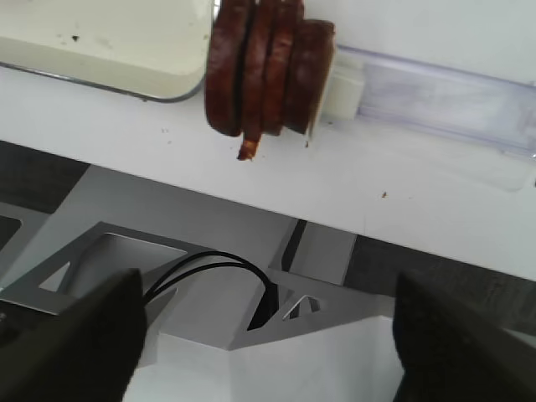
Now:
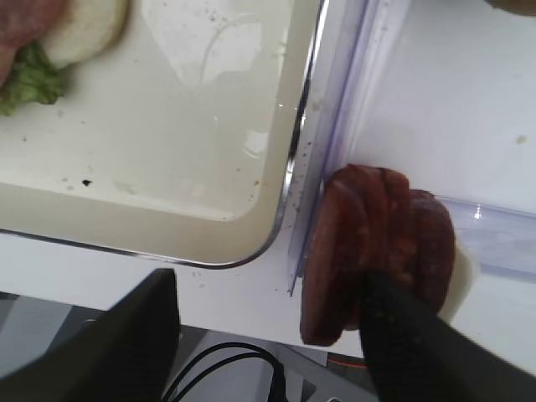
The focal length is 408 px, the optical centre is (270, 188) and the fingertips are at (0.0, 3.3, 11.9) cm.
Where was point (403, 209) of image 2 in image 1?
[288, 13]
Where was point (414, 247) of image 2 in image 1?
[291, 39]
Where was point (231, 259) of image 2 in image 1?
[177, 93]
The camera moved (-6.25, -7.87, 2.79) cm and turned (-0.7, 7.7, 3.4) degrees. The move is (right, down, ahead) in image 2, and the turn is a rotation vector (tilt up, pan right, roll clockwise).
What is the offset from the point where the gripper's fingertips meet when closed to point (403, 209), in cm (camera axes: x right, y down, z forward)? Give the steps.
In image 1: (288, 13)
Lens distortion: small
Corrected for the turn = (288, 13) rotated by (0.7, -7.7, -3.4) degrees = (222, 7)
Parallax in y = 7 - 209 = -202 px
Pixels from centre = 7 - 188 = -181 px
Depth = (focal length * move down - pixels from centre * move ahead) / parallax = (408 * (-7.87) - (-181) * 2.79) / (-202) = (-3210.96 - (-504.99)) / (-202) = -2705.97 / (-202) = 13.4 cm
Right of the camera = (x - centre x) * depth / focal length = (403 - 270) * 13.4 / 408 = 4.4 cm
Down from the camera = (y - centre y) * depth / focal length = (209 - 188) * 13.4 / 408 = 0.7 cm
Offset = (right, down, depth) - fingertips = (4.4, 0.7, 13.4) - (0.0, 3.3, 11.9) = (4.4, -2.6, 1.5) cm
Would closing now pinch that exact spot? no
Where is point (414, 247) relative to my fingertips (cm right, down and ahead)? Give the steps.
In image 1: (291, 39)
Lens distortion: small
Corrected for the turn = (291, 39) rotated by (0.7, -7.7, -3.4) degrees = (227, 33)
Parallax in y = 33 - 247 = -214 px
Pixels from centre = 33 - 188 = -155 px
Depth = (focal length * move down - pixels from centre * move ahead) / parallax = (408 * (-7.87) - (-155) * 2.79) / (-214) = (-3210.96 - (-432.45)) / (-214) = -2778.51 / (-214) = 13.0 cm
Right of the camera = (x - centre x) * depth / focal length = (414 - 270) * 13.0 / 408 = 4.6 cm
Down from the camera = (y - centre y) * depth / focal length = (247 - 188) * 13.0 / 408 = 1.9 cm
Offset = (right, down, depth) - fingertips = (4.6, 1.9, 13.0) - (0.0, 3.3, 11.9) = (4.6, -1.4, 1.1) cm
Would closing now pinch that exact spot? maybe
